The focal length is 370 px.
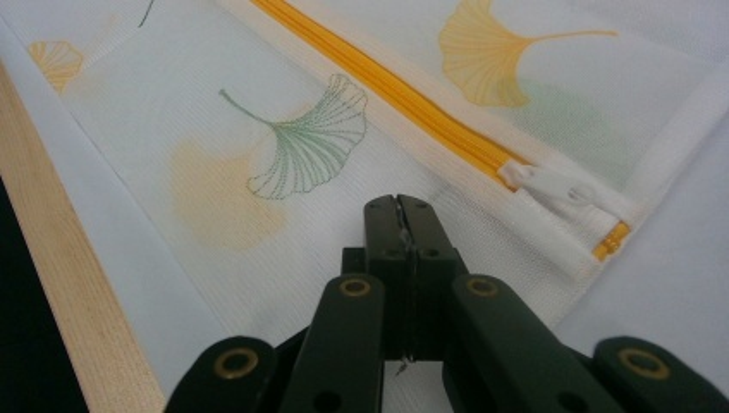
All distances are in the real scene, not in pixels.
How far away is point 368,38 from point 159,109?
0.09 metres

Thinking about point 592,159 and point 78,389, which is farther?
point 78,389

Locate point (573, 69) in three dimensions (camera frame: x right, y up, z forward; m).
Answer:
(0.073, 0.048, 0.128)

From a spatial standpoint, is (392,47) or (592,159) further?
(392,47)

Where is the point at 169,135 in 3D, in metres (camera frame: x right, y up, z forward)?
(-0.076, 0.028, 0.146)

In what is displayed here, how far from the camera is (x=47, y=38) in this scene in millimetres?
185

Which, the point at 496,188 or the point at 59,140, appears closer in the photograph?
the point at 496,188

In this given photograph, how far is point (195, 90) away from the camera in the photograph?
152 mm

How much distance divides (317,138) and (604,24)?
0.11 meters

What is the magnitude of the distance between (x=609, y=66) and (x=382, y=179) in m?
0.09

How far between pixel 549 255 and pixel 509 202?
0.73 inches

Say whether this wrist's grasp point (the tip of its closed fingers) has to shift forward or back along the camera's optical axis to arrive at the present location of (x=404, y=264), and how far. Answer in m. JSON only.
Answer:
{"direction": "back", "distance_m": 0.037}

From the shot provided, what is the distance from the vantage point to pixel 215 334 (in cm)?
11.2

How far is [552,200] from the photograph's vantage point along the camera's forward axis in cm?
10.8

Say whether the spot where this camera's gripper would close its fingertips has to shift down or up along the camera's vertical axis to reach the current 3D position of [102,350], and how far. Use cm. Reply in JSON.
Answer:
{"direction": "down", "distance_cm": 4.5}

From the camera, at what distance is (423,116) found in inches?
5.06

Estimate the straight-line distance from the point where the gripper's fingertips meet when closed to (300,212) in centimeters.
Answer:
3.2

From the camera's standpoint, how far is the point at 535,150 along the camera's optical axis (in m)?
0.12

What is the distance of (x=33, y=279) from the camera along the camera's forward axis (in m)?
0.16

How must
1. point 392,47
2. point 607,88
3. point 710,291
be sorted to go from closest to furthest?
point 710,291 < point 607,88 < point 392,47

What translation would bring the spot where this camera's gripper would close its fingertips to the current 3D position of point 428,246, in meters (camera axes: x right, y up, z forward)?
(0.005, 0.000, -0.034)

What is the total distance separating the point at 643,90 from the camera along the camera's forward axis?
121 mm

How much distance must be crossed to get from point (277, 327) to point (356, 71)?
9.5 centimetres

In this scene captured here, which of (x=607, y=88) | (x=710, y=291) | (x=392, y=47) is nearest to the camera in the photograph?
(x=710, y=291)

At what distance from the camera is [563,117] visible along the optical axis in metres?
0.12

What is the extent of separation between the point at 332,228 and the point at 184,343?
0.06 m

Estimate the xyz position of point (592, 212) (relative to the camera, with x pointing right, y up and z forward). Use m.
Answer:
(0.066, -0.001, 0.106)
